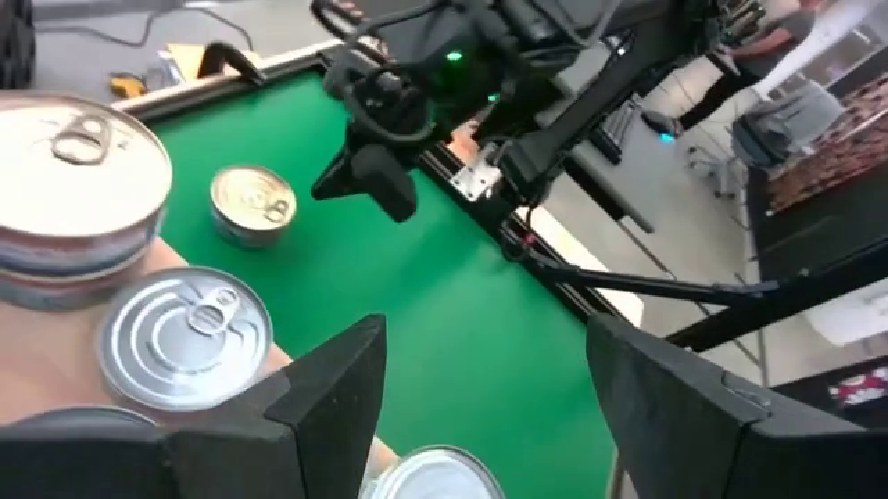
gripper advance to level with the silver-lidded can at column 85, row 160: 0.109 meters
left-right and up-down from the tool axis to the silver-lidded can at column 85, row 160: 0.177 meters to the left / 0.026 meters up
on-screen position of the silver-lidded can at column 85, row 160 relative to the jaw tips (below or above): above
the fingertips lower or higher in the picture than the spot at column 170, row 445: higher
